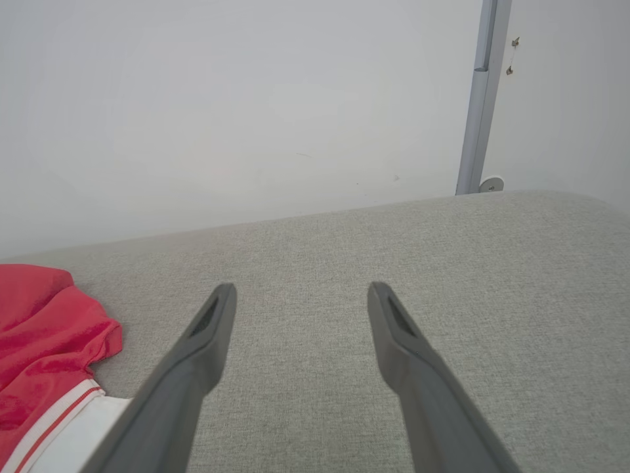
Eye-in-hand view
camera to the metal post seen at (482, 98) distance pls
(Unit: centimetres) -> about 53.3 cm
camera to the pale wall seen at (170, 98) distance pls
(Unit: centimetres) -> about 46.1 cm
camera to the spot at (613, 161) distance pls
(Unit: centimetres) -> about 60.5 cm
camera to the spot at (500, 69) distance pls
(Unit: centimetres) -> about 51.5 cm
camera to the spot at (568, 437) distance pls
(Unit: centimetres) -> about 18.5 cm
